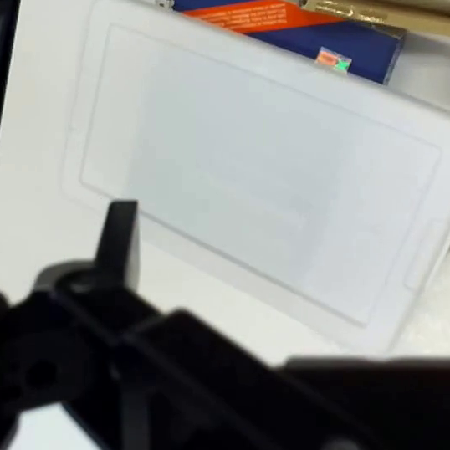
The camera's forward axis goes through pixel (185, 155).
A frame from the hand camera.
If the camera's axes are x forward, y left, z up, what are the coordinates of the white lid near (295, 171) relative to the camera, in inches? (18.7, -3.3, -0.5)
